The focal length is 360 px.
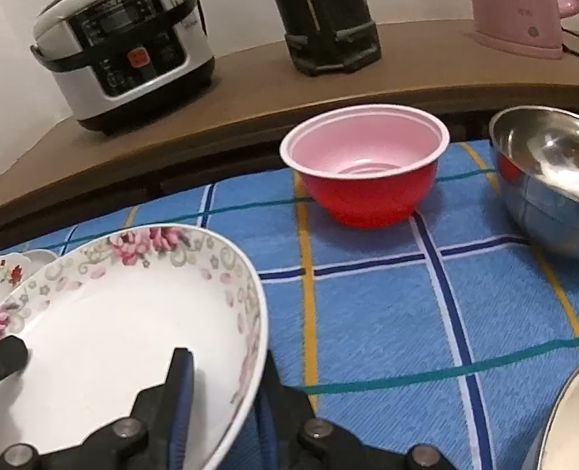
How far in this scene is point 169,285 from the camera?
0.543 ft

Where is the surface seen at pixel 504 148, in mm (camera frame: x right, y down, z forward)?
(149, -61, 207)

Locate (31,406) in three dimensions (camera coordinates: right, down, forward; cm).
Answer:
(-12.1, 8.2, 12.4)

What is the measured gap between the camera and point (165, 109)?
1.352ft

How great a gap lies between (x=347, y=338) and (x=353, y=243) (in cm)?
7.2

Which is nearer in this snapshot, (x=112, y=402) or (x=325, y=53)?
(x=112, y=402)

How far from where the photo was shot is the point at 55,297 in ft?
0.57

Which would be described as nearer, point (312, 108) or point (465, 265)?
point (465, 265)

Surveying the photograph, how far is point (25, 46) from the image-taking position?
0.55 metres

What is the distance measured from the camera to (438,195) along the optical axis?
0.25m

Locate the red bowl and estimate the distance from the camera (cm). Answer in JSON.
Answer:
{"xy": [365, 163], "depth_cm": 28.1}

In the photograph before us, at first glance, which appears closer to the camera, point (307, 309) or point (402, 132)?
point (307, 309)

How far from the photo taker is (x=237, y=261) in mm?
139

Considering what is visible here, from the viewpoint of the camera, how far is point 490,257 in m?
0.20

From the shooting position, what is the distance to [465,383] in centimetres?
14.8

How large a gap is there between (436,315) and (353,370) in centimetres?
5.6

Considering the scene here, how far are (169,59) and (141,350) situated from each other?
34.6 cm

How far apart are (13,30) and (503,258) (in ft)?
3.00

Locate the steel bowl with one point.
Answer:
(572, 181)
